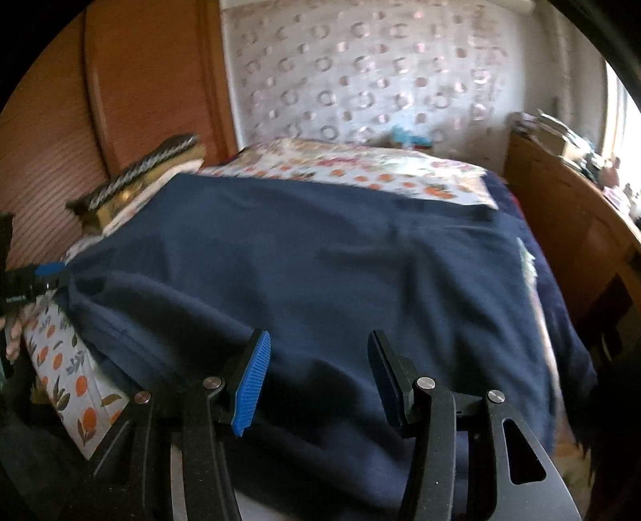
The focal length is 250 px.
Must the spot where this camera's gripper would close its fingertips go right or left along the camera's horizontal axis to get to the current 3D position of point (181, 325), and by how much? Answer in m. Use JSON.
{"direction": "left", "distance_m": 0.081}

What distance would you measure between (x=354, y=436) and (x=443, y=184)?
119.5cm

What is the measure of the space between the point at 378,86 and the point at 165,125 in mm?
1527

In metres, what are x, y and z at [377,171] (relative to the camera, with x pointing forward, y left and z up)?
(1.125, -0.287, 0.505)

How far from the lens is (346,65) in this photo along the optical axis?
55.65 inches

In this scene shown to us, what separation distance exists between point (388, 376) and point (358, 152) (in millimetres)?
1465

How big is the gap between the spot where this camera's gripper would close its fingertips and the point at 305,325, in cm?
2.0

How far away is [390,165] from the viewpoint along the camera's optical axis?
1174 millimetres

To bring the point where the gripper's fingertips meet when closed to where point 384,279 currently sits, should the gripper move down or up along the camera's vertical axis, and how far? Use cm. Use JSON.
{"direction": "up", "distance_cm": 3.5}

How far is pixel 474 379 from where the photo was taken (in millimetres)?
114

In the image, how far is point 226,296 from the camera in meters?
0.161

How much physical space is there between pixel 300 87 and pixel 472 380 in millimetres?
2191

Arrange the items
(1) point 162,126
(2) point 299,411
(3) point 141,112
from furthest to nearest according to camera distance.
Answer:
(1) point 162,126 > (3) point 141,112 > (2) point 299,411

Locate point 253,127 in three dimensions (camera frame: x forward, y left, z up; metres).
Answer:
(1.963, 0.572, 1.348)

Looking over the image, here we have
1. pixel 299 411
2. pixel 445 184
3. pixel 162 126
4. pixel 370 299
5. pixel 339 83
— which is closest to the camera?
pixel 299 411

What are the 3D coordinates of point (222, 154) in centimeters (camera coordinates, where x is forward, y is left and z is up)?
(123.8, 53.0, 68.7)

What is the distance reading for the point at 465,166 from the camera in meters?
1.188

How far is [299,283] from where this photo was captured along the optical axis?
0.553 feet

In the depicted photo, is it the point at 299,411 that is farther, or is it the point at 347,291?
the point at 347,291

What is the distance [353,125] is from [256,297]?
2050 mm

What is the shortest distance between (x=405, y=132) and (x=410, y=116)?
155 millimetres

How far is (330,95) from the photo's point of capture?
1625 millimetres

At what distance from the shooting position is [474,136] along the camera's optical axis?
149.6cm

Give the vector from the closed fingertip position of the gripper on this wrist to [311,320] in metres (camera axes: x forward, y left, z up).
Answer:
(0.019, 0.005, 0.011)

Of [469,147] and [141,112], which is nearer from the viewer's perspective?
[141,112]

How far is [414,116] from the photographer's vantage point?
1579 millimetres

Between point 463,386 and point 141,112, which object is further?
point 141,112
